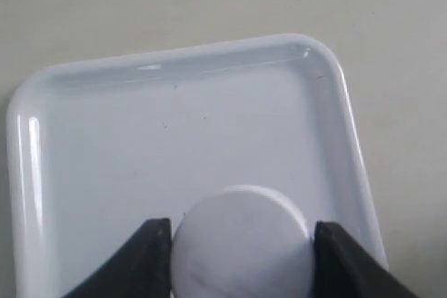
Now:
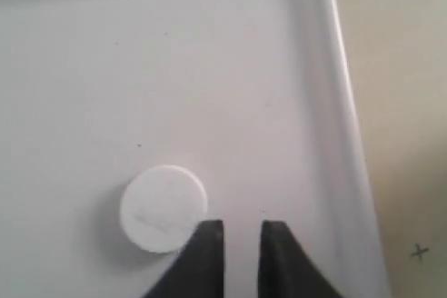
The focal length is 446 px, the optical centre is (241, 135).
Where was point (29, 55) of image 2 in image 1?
[93, 141]
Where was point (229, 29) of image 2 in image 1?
[257, 114]
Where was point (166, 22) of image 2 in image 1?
[205, 109]
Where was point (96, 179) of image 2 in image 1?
hidden
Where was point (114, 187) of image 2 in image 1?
hidden
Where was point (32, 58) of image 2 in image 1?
[95, 143]
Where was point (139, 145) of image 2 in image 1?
[182, 215]
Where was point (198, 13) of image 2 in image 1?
[231, 101]
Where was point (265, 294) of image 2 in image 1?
on the gripper
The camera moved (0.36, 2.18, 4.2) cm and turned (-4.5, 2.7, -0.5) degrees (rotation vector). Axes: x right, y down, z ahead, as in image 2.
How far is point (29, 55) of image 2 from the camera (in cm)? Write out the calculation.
In image 1: (93, 141)
Lens distortion: small
Without the rotation = (93, 141) rotated by (4.5, -2.7, 0.5) degrees = (69, 104)
Disparity in y = 104 - 55 = 49 px
Pixels from centre = 104 - 135 = -31 px
Depth = (focal length × move down - pixels from centre × move ahead) / disparity = (446 × 2.18 - (-31) × 4.2) / 49 = (972.28 - (-130.2)) / 49 = 1102.48 / 49 = 22.5 cm
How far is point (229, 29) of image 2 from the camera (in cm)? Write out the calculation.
In image 1: (257, 114)
Lens distortion: small
Without the rotation = (257, 114) rotated by (4.5, -2.7, 0.5) degrees = (236, 79)
Disparity in y = 79 - 29 = 50 px
Pixels from centre = 79 - 135 = -56 px
Depth = (focal length × move down - pixels from centre × move ahead) / disparity = (446 × 2.18 - (-56) × 4.2) / 50 = (972.28 - (-235.2)) / 50 = 1207.48 / 50 = 24.1 cm
